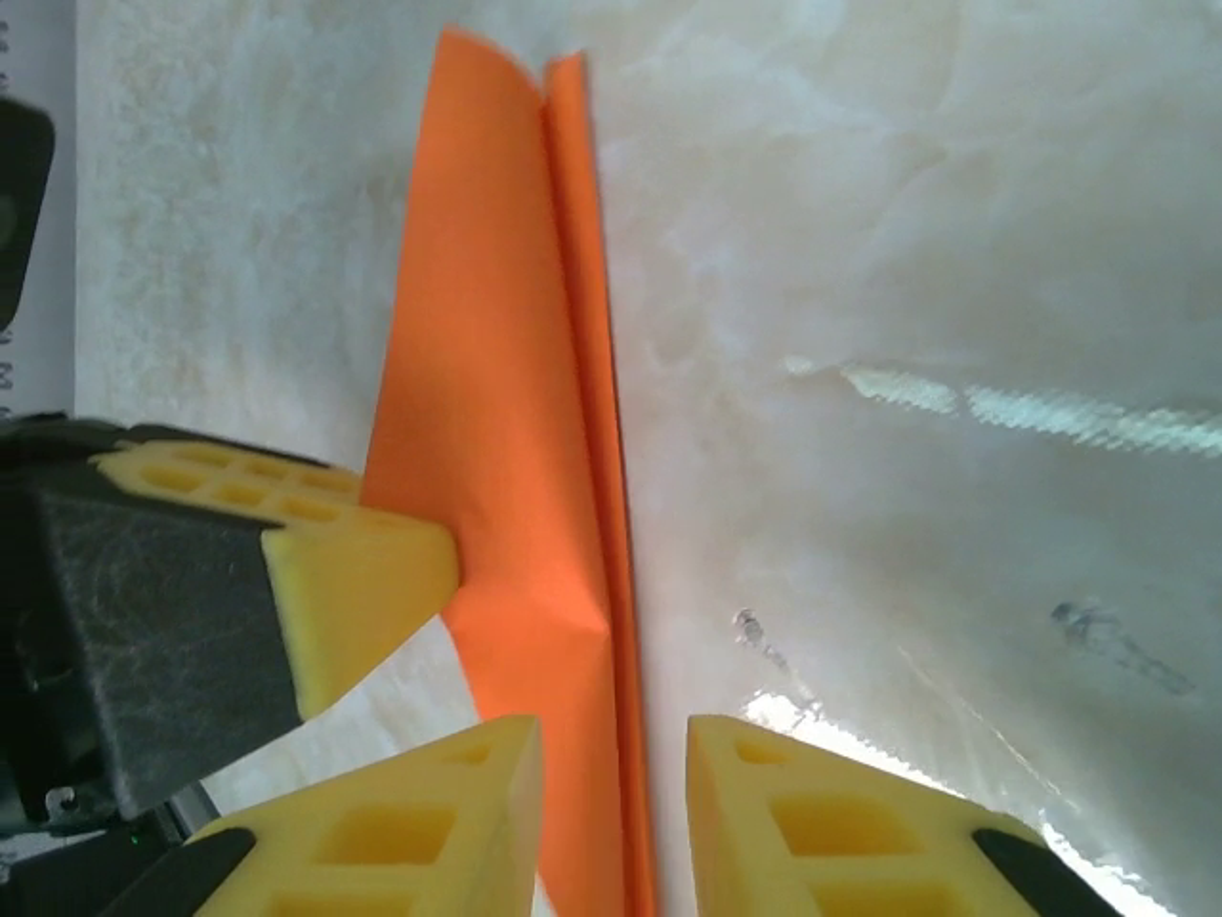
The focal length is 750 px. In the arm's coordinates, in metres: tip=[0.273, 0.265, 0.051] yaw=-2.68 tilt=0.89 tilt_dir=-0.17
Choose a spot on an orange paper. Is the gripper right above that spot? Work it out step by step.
Orange paper: pixel (493, 444)
Going straight down, the gripper lands at: (797, 685)
Offset right in the picture ≈ -0.059 m
Offset up in the picture ≈ 0.041 m
Picture right, in the arm's axes = (cos(yaw), sin(yaw)) = (cos(-2.68), sin(-2.68)) = (-0.895, -0.445)
Picture up, in the arm's axes = (-sin(yaw), cos(yaw)) = (0.445, -0.895)
Move = offset right × picture right + offset up × picture up = -0.059 × (-0.895, -0.445) + 0.041 × (0.445, -0.895) = (0.071, -0.010) m
Target = tip + move = (0.273, 0.265) + (0.071, -0.010) = (0.344, 0.255) m
Distance to move = √(0.071² + (-0.010)²) = 0.072 m
Lined up (within 0.02 m)? 0.072 ≥ 0.02, so no
